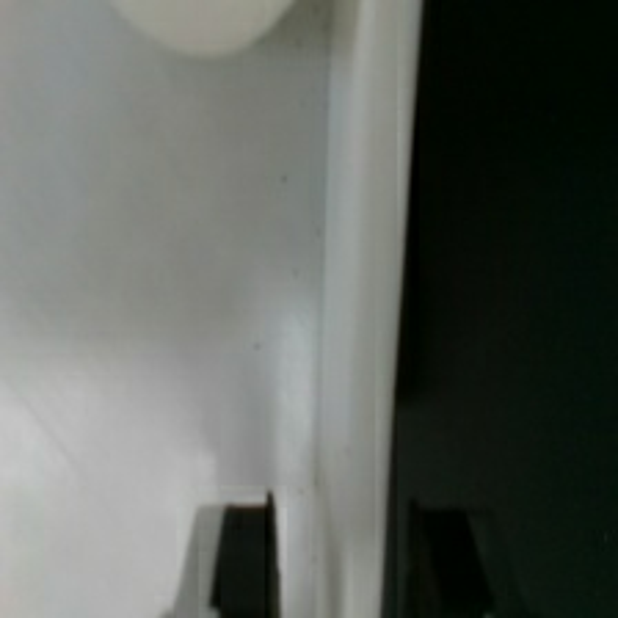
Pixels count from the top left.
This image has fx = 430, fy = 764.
In this picture, how far from the camera is the spot at pixel (589, 406)? In centimetres, please. 11
The spot at pixel (542, 161) from the spot at pixel (597, 257), distance? In centimetres, please. 2
What distance is the spot at pixel (522, 147) from the camera at? In centimetres, please. 9
Would you say the spot at pixel (544, 569) or the spot at pixel (542, 161) is farther from the camera? spot at pixel (544, 569)
The spot at pixel (506, 175) is how far from the camera? In centimetres, please. 9
i need the depth for the spot at pixel (566, 406)
In centimetres, please. 11
Depth to the spot at pixel (597, 257), please. In centimetres, please. 10
